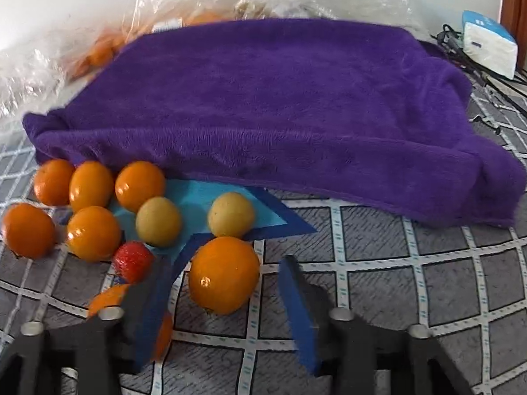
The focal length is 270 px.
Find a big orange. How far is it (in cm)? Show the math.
Location: (224, 273)
Edge pixels: (207, 309), (238, 239)
Apparent size = √((238 - 207)² + (309 - 239)²) = 77 px
True size ≈ 3.3 cm
Depth = focal length · true size / apparent size = 270 · 3.3 / 77 = 11.6 cm
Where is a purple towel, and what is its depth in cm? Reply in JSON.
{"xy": [347, 111], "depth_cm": 18.8}
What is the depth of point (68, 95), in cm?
30.6
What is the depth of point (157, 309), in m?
0.084
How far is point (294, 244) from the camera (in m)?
0.139
